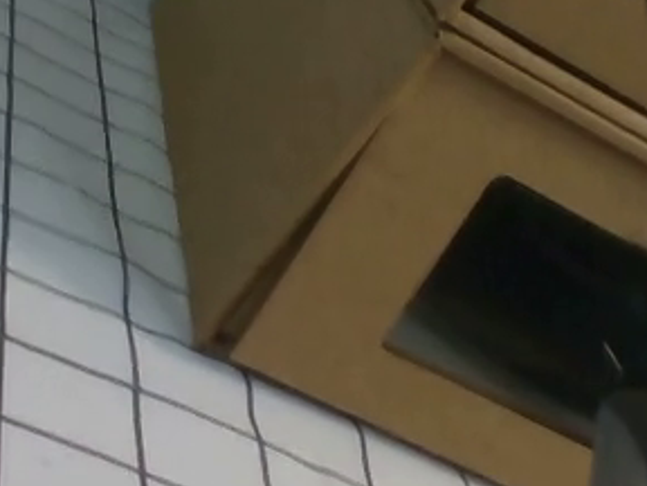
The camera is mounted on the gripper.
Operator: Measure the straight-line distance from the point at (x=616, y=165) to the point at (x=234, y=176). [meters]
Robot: ~0.149 m
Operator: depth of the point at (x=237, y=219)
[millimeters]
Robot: Somewhere near 516 mm.
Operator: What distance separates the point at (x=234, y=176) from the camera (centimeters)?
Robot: About 53.9 cm.
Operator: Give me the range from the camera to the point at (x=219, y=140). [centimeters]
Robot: I'd estimate 57.4 cm.
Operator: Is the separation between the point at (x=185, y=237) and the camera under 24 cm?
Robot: No
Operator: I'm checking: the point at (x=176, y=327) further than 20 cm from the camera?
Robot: Yes
